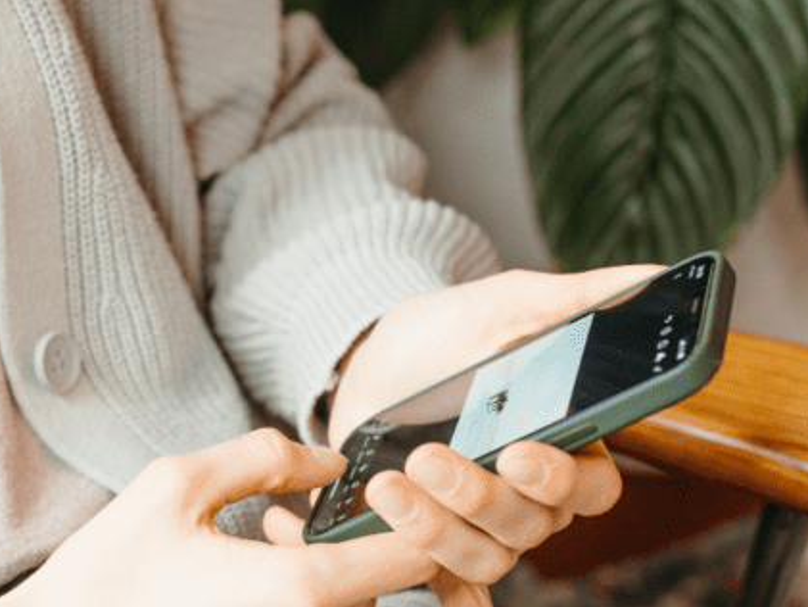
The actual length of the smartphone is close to 143 mm.
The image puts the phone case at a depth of 392 mm.
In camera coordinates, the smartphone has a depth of 422 mm.
